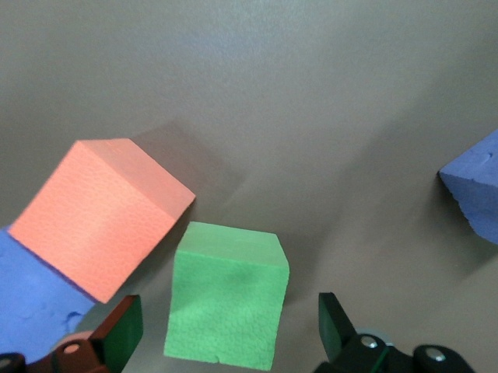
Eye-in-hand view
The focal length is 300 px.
Q: What is the full left/right, up/down, forward/back move of the jaws toward the orange block at (106, 206)? [centimeters] A rough figure will do.
A: left by 6 centimetres, up by 5 centimetres, back by 2 centimetres
Q: In a straight line, how far is the green block at (230, 272) from the fingertips? [centimeters] A rough figure will do.
A: roughly 2 centimetres
